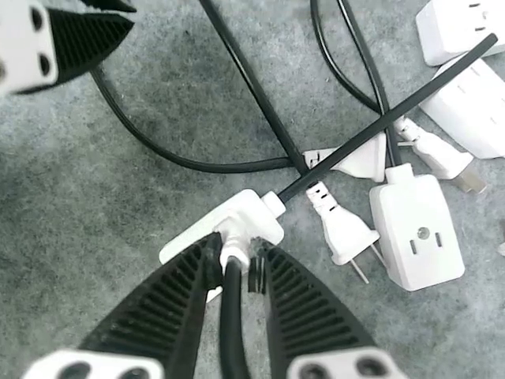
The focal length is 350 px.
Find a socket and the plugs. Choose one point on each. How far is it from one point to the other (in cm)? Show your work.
Socket: at (416, 225), depth: about 16.5 cm
Plugs: at (344, 230), depth: about 16.9 cm
Offset across the image: about 3.2 cm
Depth offset = 16.9 - 16.5 = 0.4 cm
Straight-line distance = sqrt(offset across the image^2 + depth offset^2) = sqrt(3.2^2 + 0.4^2) = 3.2 cm
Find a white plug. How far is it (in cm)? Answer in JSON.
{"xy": [234, 246], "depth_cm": 12.1}
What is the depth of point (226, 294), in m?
0.103
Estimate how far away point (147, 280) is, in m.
0.097
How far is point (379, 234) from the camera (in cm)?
17.8
